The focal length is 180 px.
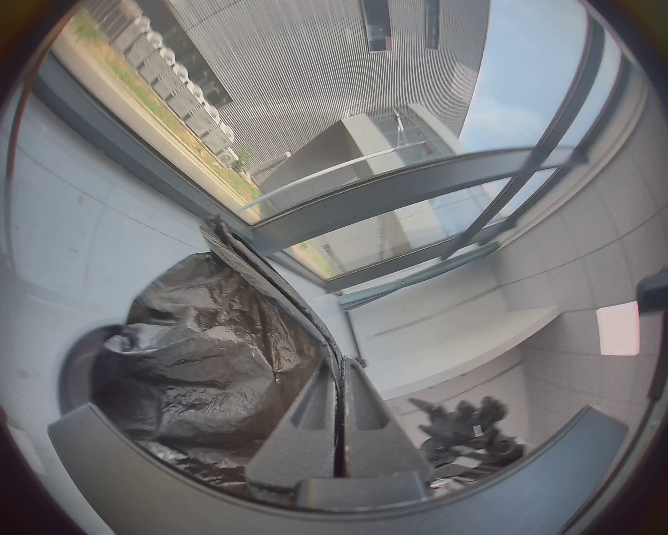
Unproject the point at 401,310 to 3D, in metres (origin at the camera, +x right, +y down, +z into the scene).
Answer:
(1.099, 0.689, 2.795)

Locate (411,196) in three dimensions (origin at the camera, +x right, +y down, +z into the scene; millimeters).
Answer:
(356, -325, 761)

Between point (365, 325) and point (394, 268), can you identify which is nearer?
point (394, 268)

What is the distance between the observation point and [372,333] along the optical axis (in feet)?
9.260

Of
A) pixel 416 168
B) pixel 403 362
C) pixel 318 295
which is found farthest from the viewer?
pixel 403 362

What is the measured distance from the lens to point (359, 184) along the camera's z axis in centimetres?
79.9

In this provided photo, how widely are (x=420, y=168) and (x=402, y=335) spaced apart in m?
2.552

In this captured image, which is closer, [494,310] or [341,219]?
[341,219]

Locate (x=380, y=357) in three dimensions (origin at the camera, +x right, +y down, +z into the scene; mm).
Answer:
(752, 1425, 2661)

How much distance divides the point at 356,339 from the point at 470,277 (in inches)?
86.16

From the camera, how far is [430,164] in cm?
74.6

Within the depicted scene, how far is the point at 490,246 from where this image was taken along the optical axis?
7.650 ft

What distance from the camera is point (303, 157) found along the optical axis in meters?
0.643

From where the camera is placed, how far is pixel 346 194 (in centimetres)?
80.2

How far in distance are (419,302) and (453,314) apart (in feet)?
1.946

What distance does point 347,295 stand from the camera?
2.794 meters

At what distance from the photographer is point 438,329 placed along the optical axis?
8.262 feet

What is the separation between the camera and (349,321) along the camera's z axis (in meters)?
2.979

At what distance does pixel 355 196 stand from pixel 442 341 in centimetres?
271.0

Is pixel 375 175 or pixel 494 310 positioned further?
pixel 494 310

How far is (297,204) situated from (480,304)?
10.286 feet

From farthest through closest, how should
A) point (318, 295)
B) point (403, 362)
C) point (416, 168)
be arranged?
point (403, 362) > point (318, 295) > point (416, 168)

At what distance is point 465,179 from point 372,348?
2.667 m
